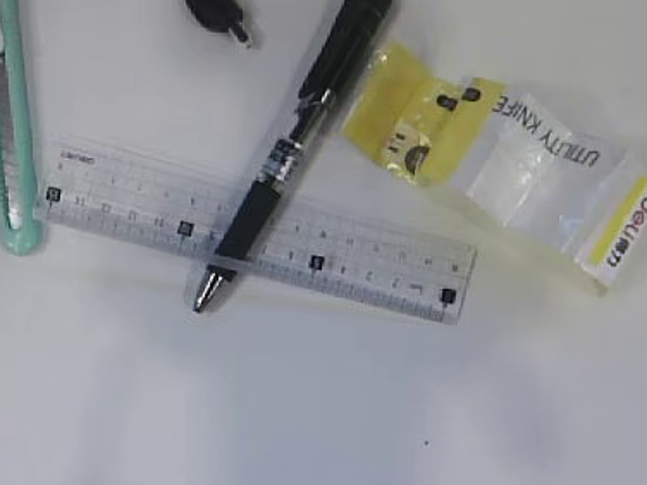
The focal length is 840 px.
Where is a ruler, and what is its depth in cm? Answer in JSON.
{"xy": [109, 191], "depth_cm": 31.2}
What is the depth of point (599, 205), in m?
0.277
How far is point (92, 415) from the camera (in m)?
0.325
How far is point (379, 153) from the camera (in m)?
0.318
